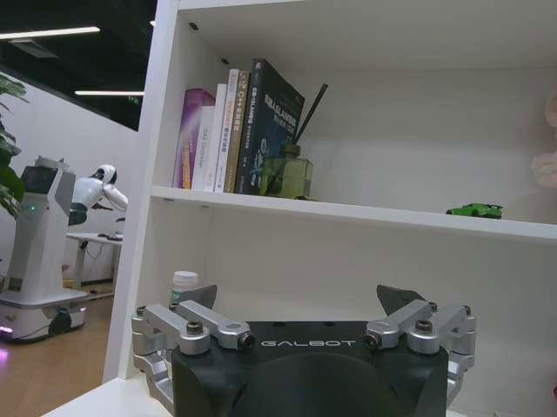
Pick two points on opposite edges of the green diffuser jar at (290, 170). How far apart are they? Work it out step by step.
Physical span: about 9.5 cm
Opposite edges: (263, 167), (312, 173)
Span in pixels = sqrt((312 - 263)^2 + (173 - 167)^2) = 49 px
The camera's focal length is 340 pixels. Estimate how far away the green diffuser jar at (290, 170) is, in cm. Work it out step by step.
Depth = focal length * physical span / span in pixels = 340 * 9.5 / 49 = 65.9 cm
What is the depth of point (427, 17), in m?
0.555
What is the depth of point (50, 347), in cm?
240.6
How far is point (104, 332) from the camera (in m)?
2.806
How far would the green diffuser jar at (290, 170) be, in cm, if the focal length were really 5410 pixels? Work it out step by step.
Depth = focal length * physical span / span in pixels = 5410 * 9.5 / 49 = 1048.9 cm
